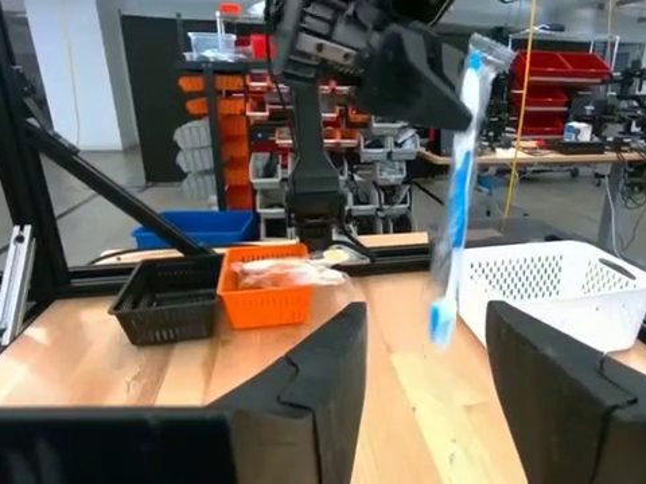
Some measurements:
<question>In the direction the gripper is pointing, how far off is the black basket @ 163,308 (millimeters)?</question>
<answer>Roughly 317 millimeters.</answer>
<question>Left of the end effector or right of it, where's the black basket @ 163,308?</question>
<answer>Looks like left.</answer>
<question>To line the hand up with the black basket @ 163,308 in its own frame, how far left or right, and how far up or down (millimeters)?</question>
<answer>Move 249 millimeters left and 174 millimeters down.</answer>
